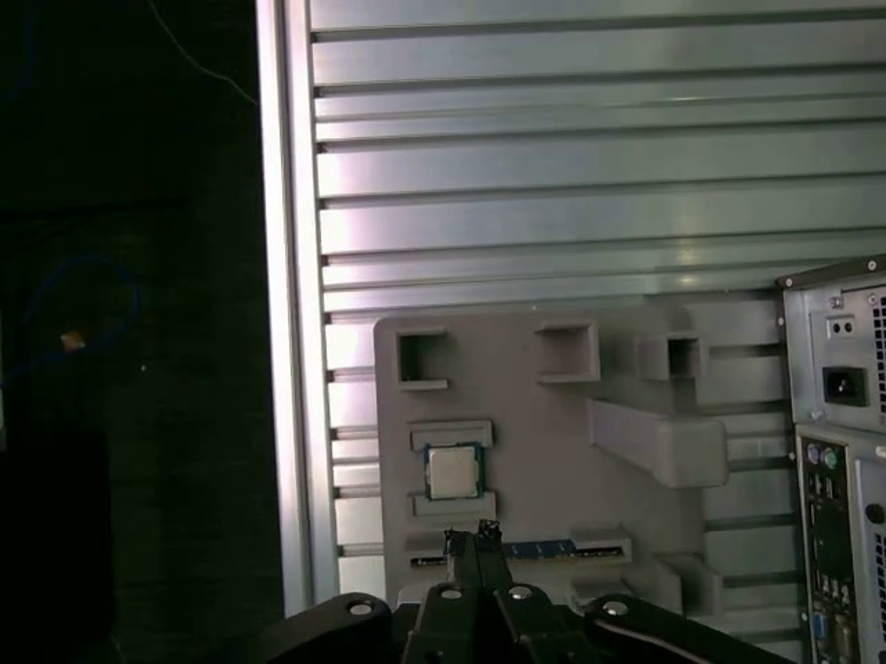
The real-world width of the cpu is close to 0.035 meters.
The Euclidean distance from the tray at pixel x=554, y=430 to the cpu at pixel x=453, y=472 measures 0.075 meters.
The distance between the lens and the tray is 0.372 meters.
